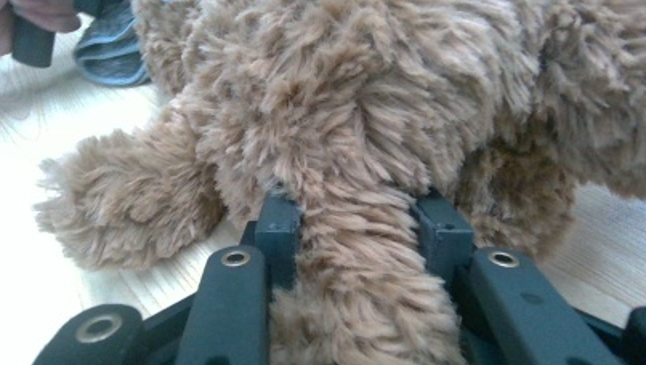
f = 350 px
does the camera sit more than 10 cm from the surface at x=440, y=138 No
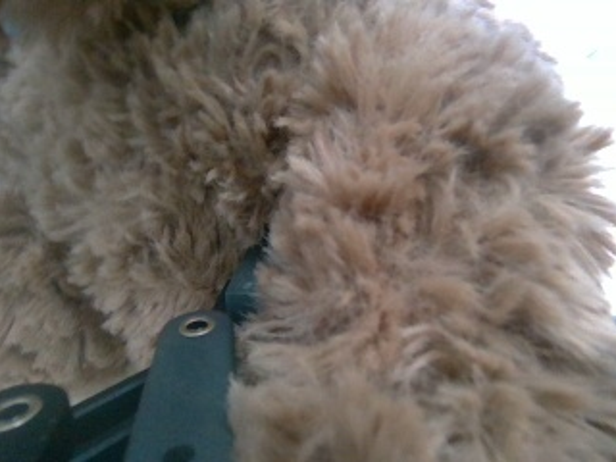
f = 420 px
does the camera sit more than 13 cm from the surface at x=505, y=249 No
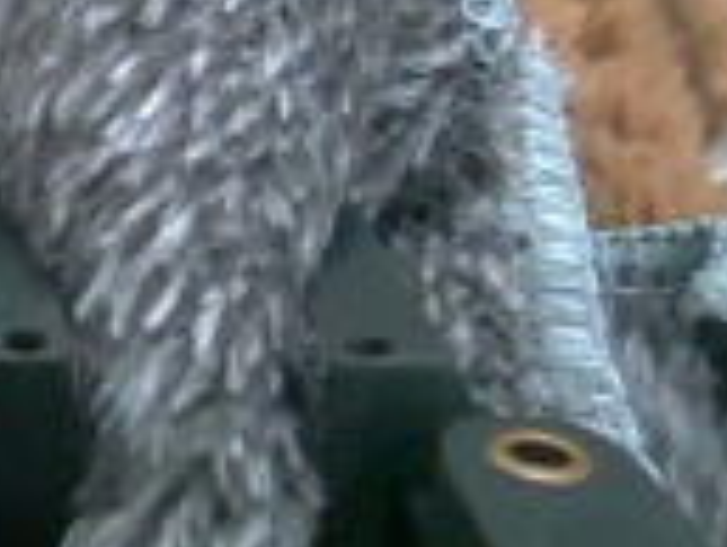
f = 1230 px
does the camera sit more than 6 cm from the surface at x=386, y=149 Yes
